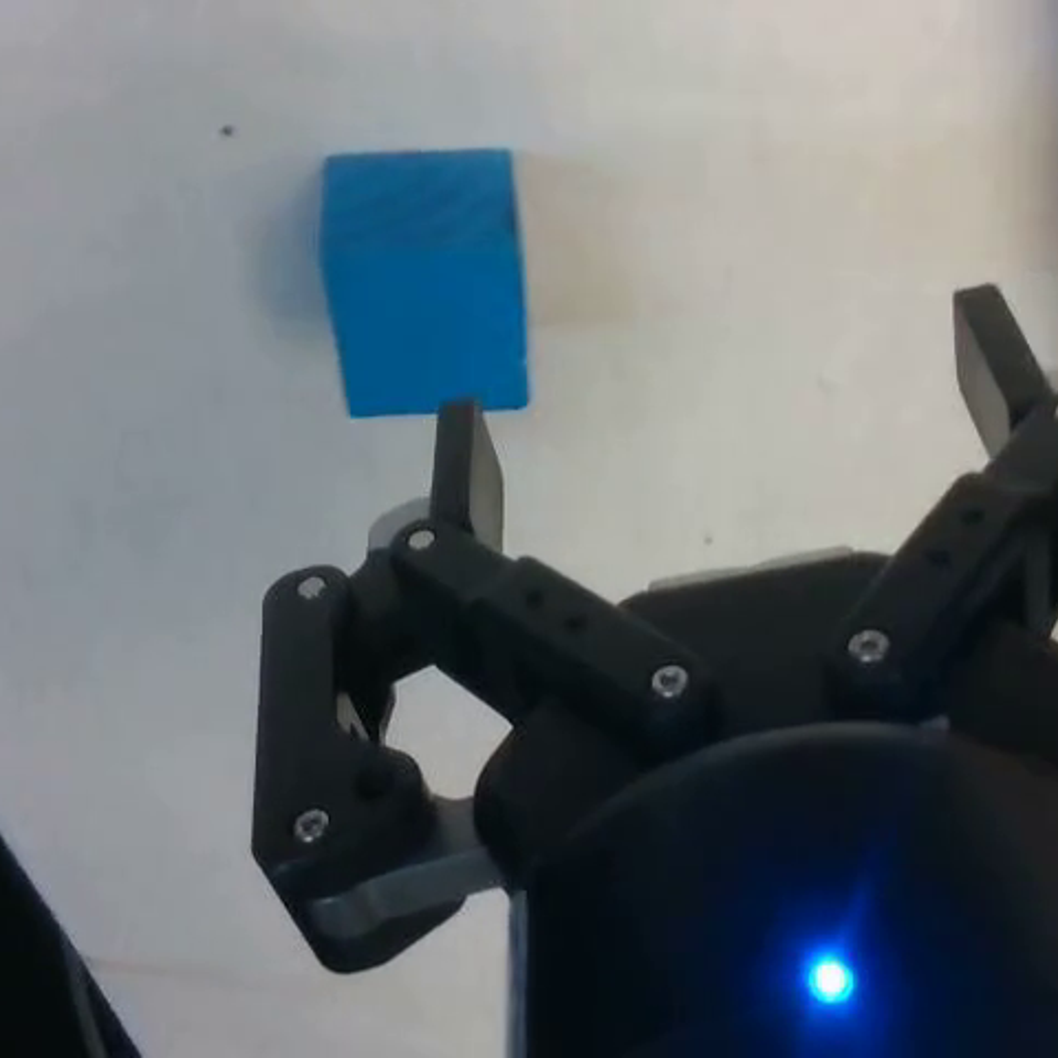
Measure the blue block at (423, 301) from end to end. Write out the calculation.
Real span ≈ 6.7 cm
Opposite edges: (416, 153), (429, 411)
Apparent span = sqrt((429 - 416)^2 + (411 - 153)^2) = 258 px
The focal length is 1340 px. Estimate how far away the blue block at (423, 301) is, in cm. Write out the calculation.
Depth = focal length * real span / apparent span = 1340 * 6.7 / 258 = 34.8 cm
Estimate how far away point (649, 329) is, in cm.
39.4
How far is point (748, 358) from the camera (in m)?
0.403
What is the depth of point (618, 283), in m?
0.383
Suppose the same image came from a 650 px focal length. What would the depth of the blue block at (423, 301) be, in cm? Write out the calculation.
Depth = focal length * real span / apparent span = 650 * 6.7 / 258 = 16.9 cm
